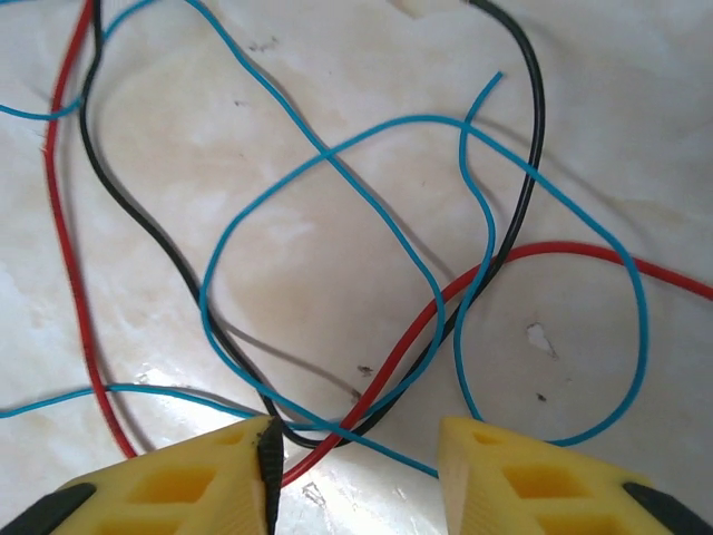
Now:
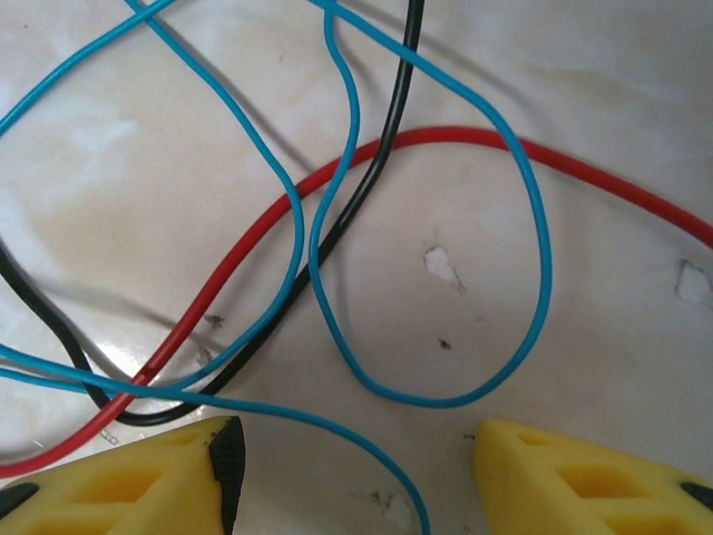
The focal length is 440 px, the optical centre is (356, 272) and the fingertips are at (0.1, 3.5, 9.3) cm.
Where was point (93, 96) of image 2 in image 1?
[285, 205]
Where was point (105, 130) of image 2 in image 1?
[291, 229]
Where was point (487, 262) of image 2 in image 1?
[575, 337]
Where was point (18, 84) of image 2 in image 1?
[232, 194]
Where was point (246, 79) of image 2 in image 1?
[396, 198]
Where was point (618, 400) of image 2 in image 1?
[682, 451]
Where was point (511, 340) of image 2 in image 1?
[595, 397]
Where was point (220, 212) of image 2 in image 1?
[372, 292]
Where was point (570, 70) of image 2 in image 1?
[643, 200]
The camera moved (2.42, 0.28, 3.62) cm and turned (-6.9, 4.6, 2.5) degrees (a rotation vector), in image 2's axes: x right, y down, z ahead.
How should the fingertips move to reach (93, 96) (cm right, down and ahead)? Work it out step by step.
In image 1: (285, 205)
Lens distortion: small
Corrected for the turn = (285, 205) rotated by (6.9, -4.6, -2.5) degrees = (242, 152)
Shift in x = 242 - 93 = 149 px
Pixels from centre = 242 - 356 = -114 px
Depth = (focal length * move right - pixels from centre * move ahead) / shift = (440 * 2.42 - (-114) * 3.62) / 149 = (1064.8 - (-412.68)) / 149 = 1477.48 / 149 = 9.9 cm
Right of the camera = (x - centre x) * depth / focal length = (93 - 356) * 9.9 / 440 = -5.9 cm
Down from the camera = (y - centre y) * depth / focal length = (96 - 272) * 9.9 / 440 = -4.0 cm
From the fingertips = (right, down, depth) - fingertips = (-5.9, -4.0, 9.9) - (0.1, 3.5, 9.3) = (-6.0, -7.5, 0.6) cm
Between the fingers? no
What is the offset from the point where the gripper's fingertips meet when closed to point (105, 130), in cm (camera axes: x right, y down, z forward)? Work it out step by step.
In image 1: (291, 229)
Lens distortion: small
Corrected for the turn = (291, 229) rotated by (6.9, -4.6, -2.5) degrees = (250, 177)
Shift in x = 250 - 105 = 145 px
Pixels from centre = 250 - 356 = -106 px
Depth = (focal length * move right - pixels from centre * move ahead) / shift = (440 * 2.42 - (-106) * 3.62) / 145 = (1064.8 - (-383.72)) / 145 = 1448.52 / 145 = 10.0 cm
Right of the camera = (x - centre x) * depth / focal length = (105 - 356) * 10.0 / 440 = -5.7 cm
Down from the camera = (y - centre y) * depth / focal length = (130 - 272) * 10.0 / 440 = -3.2 cm
From the fingertips = (right, down, depth) - fingertips = (-5.7, -3.2, 10.0) - (0.1, 3.5, 9.3) = (-5.8, -6.7, 0.7) cm
Between the fingers? no
